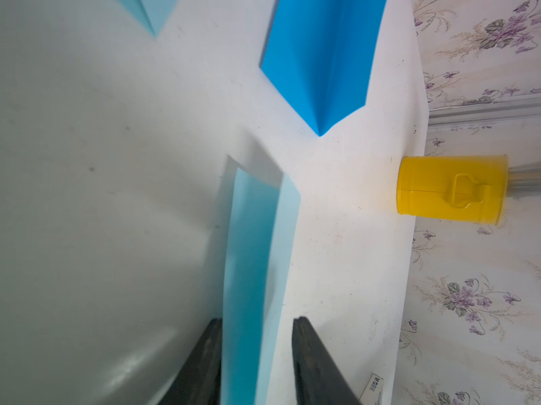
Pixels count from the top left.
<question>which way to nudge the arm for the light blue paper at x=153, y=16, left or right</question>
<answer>left</answer>
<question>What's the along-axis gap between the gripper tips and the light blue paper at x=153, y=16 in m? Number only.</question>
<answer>0.023</answer>
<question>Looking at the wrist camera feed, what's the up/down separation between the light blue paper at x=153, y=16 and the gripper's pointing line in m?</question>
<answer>0.104 up</answer>
